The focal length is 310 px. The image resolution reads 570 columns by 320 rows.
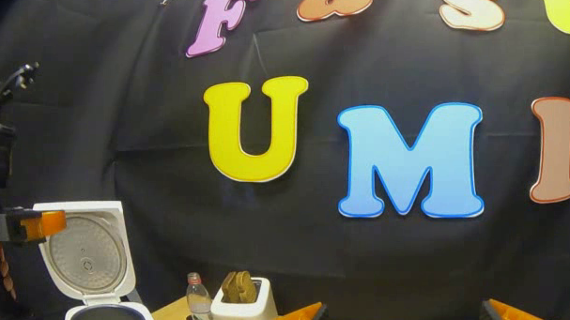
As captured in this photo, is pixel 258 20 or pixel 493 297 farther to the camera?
pixel 258 20

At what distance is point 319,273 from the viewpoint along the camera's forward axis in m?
0.70

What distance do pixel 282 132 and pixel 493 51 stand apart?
1.963 ft

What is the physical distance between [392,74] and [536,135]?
1.308ft

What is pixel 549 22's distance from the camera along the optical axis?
52.0 centimetres

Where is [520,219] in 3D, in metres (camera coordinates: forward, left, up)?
(0.518, -0.526, -0.154)

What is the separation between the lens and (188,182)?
2.996 feet

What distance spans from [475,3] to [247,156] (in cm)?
80.3

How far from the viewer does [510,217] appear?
1.733 ft

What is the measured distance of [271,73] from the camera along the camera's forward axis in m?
0.83

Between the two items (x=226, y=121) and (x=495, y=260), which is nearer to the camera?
(x=495, y=260)

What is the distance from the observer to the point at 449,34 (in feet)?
2.12

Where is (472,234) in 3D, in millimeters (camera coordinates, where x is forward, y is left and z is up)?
(558, -410, -192)

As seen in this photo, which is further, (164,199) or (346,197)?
(164,199)

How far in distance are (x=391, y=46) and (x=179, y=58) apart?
68.4cm

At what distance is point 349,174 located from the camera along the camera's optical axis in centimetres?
69.6

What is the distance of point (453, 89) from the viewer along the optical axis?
2.040 ft

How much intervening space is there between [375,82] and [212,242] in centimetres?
67.2

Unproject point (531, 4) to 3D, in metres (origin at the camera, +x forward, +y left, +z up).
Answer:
(0.549, -0.638, 0.559)

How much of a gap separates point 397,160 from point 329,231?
0.834 feet

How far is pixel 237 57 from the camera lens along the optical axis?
2.968ft
